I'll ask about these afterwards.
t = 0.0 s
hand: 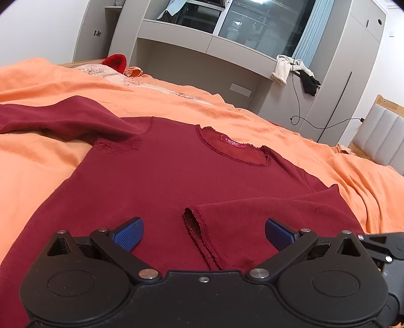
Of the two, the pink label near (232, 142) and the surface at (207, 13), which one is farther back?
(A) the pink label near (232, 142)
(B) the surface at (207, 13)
(B) the surface at (207, 13)

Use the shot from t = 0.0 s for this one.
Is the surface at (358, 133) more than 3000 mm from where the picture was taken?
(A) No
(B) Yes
(A) No

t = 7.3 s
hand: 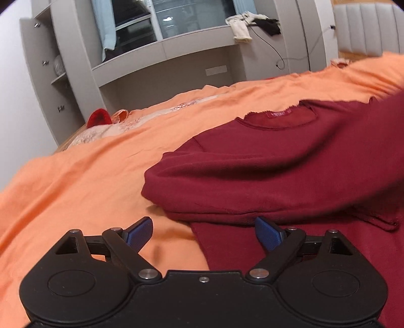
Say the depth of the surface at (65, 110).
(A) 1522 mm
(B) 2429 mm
(A) 1522 mm

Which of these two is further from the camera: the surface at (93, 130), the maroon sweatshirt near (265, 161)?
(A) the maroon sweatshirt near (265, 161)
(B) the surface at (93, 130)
(B) the surface at (93, 130)

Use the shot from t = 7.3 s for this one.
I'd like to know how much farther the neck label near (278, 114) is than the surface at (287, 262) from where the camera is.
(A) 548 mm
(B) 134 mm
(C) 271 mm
(C) 271 mm

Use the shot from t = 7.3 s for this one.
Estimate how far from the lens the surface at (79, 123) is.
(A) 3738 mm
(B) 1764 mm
(B) 1764 mm

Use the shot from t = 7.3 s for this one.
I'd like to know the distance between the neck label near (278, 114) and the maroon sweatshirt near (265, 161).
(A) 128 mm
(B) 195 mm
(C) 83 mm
(B) 195 mm

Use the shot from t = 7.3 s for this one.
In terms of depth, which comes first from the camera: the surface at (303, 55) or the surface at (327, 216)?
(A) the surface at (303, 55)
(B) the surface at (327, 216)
(B) the surface at (327, 216)

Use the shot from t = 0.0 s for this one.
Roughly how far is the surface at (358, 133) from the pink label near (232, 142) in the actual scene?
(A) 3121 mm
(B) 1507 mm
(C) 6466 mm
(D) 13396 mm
(B) 1507 mm

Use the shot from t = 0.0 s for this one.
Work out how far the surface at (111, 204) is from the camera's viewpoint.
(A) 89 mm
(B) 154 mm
(B) 154 mm

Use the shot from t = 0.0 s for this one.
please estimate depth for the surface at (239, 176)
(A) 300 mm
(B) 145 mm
(A) 300 mm

